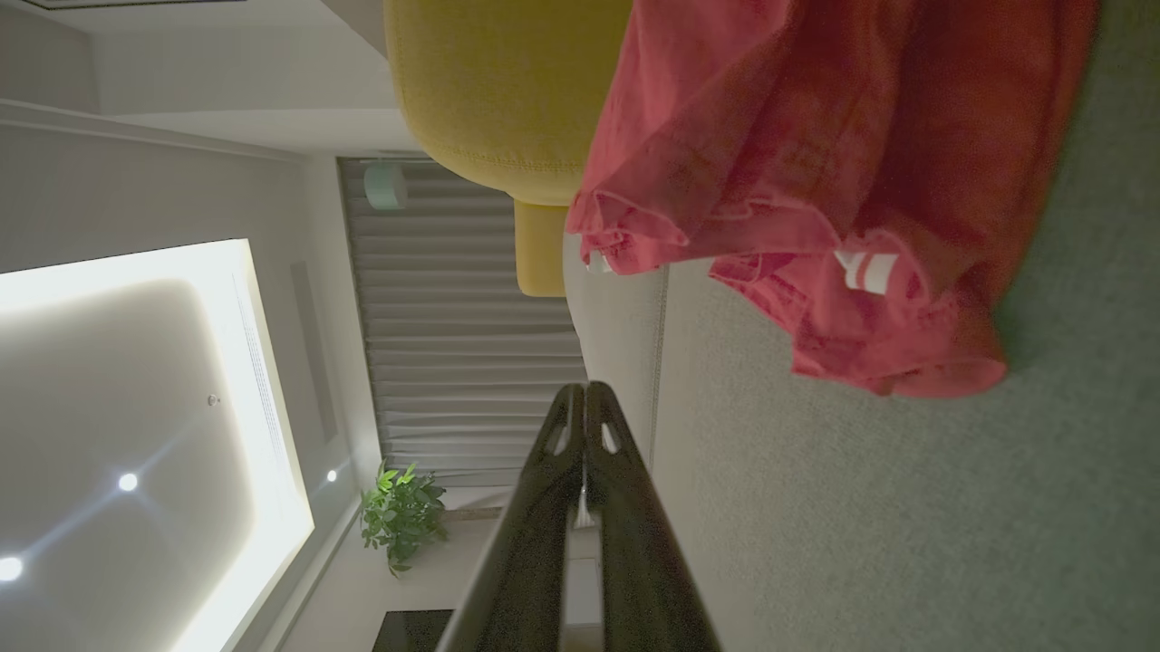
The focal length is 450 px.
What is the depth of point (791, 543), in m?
0.203
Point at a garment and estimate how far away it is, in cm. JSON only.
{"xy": [827, 141], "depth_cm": 10.2}
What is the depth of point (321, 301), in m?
3.796
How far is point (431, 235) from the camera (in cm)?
372.2
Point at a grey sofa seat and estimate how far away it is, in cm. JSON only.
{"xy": [900, 523], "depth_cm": 14.6}
